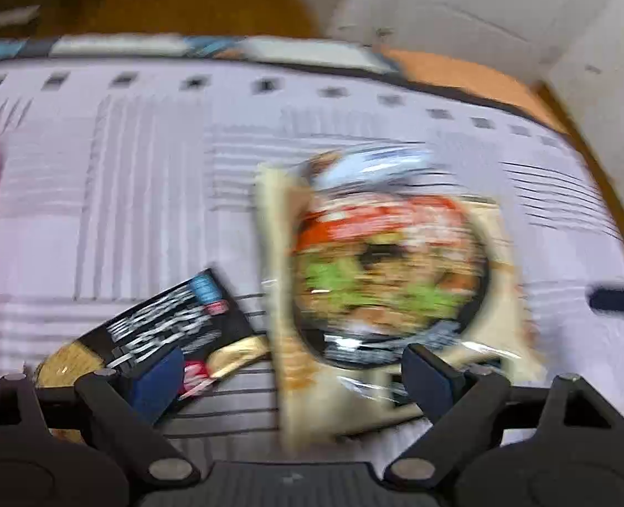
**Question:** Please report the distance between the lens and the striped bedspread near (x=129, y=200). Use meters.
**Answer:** About 0.220 metres

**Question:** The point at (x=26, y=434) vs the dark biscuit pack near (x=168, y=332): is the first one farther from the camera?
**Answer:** No

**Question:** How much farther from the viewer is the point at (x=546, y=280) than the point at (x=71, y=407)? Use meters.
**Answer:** About 0.222 metres

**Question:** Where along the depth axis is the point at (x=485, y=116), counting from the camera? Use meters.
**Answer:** About 0.385 metres

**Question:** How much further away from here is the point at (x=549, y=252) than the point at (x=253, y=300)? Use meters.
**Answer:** About 0.102 metres

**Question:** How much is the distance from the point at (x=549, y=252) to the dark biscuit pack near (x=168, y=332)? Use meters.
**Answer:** About 0.308 metres

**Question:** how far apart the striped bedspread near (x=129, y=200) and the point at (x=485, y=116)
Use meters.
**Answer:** About 0.347 metres

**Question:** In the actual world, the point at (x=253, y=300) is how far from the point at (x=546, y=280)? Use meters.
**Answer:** About 0.237 metres

